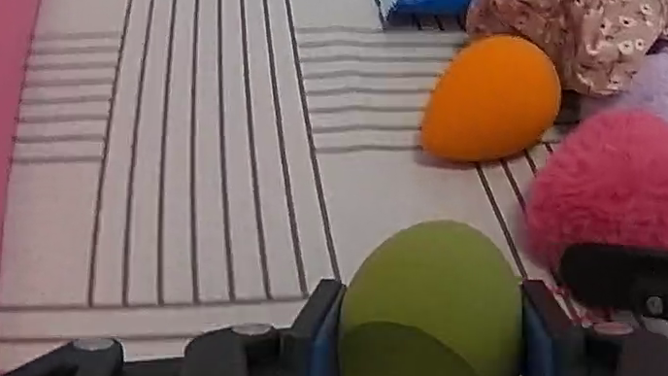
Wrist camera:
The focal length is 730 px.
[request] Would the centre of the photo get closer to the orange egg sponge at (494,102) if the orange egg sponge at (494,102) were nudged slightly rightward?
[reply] no
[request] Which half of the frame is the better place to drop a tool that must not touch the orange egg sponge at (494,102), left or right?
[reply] left
